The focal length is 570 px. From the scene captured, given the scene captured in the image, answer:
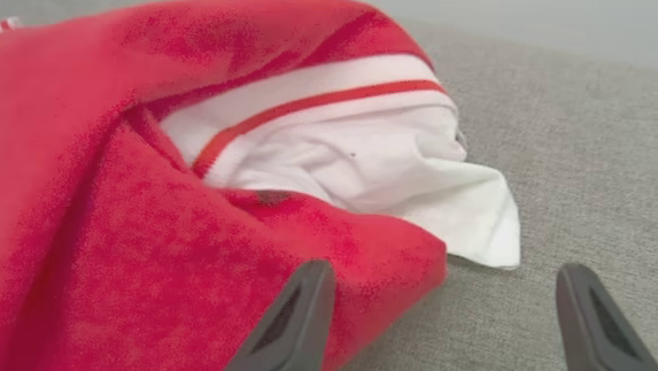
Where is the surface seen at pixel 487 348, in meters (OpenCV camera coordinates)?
(0.051, 0.053, 0.178)

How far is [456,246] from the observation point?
195 mm

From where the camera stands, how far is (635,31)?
0.46 meters

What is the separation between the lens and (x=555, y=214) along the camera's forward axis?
0.21m

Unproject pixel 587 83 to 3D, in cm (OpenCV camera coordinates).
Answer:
(12.9, -5.2, 26.7)

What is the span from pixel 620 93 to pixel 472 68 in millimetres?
75

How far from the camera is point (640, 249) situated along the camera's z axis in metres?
0.20

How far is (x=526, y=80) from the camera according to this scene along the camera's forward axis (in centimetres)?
27.0

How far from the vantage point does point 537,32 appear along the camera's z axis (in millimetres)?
484

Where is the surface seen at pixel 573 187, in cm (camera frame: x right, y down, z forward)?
(10.0, 0.1, 21.9)

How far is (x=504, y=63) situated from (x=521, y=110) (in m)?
0.04

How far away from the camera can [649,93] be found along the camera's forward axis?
0.851 feet

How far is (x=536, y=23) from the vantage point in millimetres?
481

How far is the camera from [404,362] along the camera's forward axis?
17.9cm
